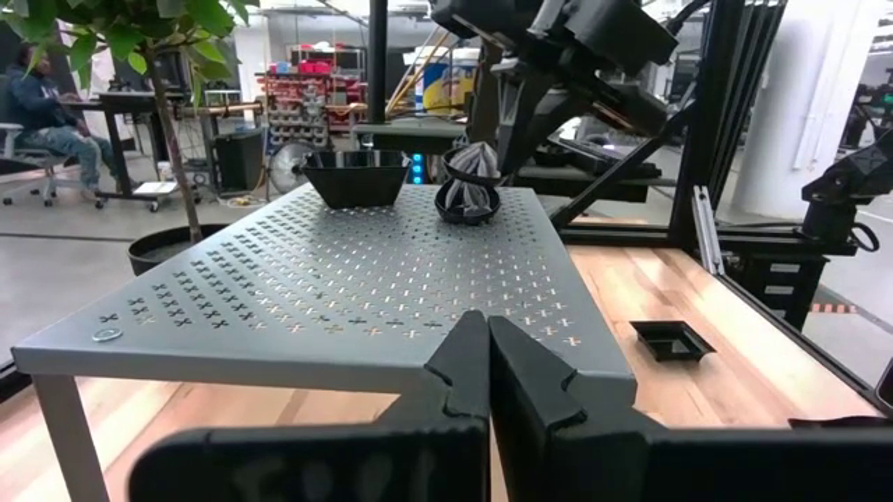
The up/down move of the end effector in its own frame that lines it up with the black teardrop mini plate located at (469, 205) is 1 in down.
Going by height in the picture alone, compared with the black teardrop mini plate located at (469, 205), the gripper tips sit lower.
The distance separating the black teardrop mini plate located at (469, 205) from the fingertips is 9 in.
